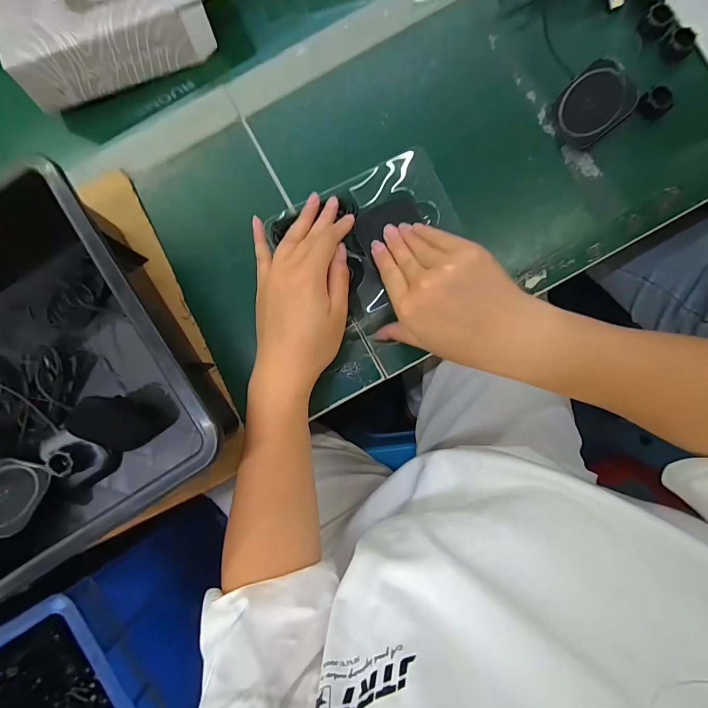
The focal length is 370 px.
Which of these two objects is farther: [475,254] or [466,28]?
[466,28]

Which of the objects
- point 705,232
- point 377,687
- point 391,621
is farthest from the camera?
point 705,232

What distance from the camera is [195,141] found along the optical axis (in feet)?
1.25

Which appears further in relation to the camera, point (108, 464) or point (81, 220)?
point (108, 464)

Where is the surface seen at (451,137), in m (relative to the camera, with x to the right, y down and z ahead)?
(0.098, -0.217, 0.373)

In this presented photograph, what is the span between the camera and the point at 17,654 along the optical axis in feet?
1.95

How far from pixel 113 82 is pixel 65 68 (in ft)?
0.13

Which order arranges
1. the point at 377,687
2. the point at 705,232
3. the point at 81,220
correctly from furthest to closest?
the point at 705,232, the point at 81,220, the point at 377,687

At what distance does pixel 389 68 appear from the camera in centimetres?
37.6

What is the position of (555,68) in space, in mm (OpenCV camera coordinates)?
(197, -278, 362)

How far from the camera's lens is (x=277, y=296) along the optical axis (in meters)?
0.29

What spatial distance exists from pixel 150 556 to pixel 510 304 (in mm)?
560

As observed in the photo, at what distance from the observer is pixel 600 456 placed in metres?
0.60

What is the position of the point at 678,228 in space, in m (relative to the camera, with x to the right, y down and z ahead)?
(0.458, -0.177, 0.525)

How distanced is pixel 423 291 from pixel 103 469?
337 millimetres

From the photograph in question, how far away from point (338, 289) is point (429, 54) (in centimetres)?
27.9

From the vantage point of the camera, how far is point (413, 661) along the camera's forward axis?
21.3cm

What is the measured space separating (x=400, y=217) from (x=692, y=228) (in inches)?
18.73

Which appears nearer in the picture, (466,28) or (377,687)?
(377,687)

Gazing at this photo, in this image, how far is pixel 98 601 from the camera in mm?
423

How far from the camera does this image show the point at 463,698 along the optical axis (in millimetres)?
193

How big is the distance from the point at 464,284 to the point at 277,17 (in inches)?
15.05

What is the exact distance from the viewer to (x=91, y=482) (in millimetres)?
351
